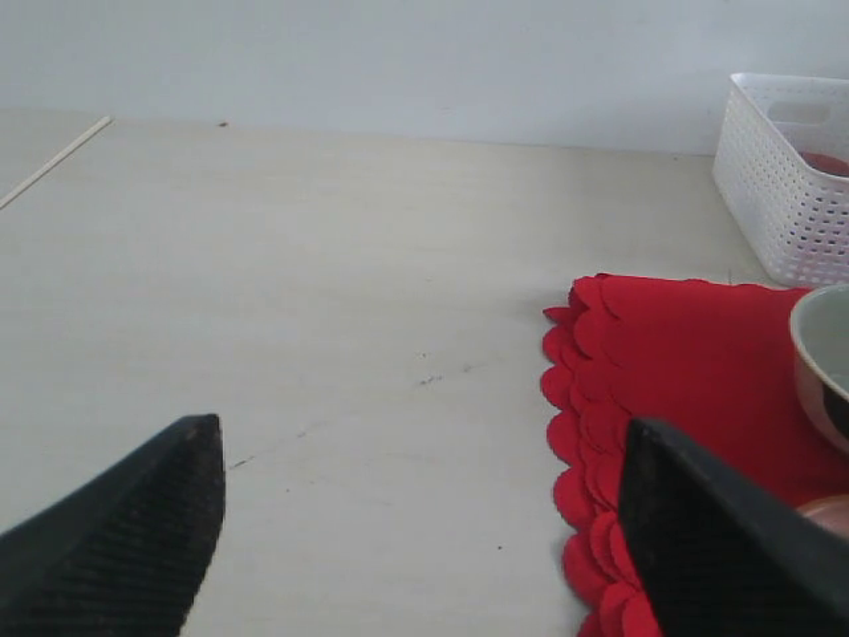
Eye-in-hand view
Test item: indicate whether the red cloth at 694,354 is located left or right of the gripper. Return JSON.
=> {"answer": "right"}
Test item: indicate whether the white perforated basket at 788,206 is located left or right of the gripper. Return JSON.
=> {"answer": "right"}
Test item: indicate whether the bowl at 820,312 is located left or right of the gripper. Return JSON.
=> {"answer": "right"}
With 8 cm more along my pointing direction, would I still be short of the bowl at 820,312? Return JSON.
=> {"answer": true}
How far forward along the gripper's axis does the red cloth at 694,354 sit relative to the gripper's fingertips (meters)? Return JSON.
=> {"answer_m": 0.215}
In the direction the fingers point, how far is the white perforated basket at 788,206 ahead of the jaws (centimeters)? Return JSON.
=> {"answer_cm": 31.1}
